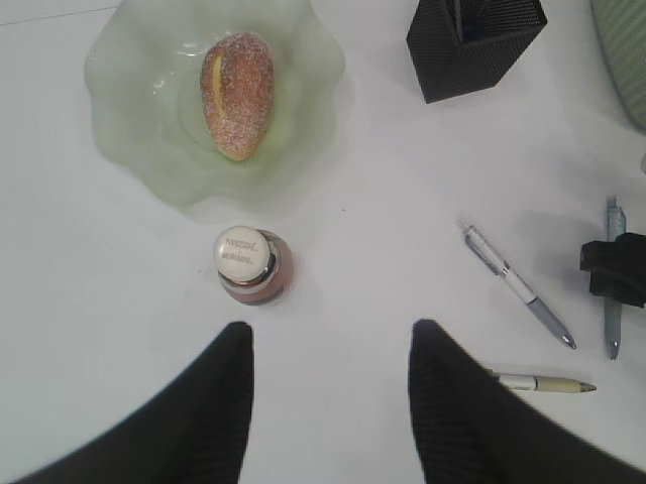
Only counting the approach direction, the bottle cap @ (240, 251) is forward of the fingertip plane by 16 centimeters.
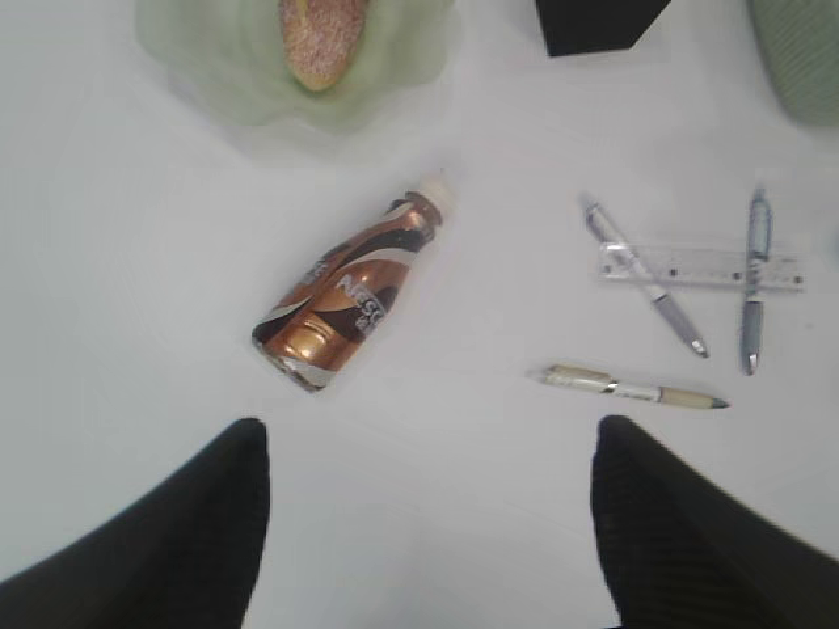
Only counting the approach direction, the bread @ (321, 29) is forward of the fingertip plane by 36 centimeters.
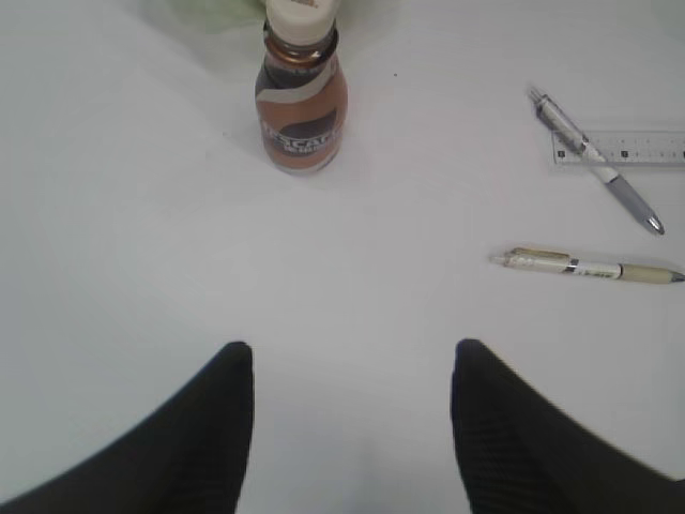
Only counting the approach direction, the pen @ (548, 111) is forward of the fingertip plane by 32 centimeters.
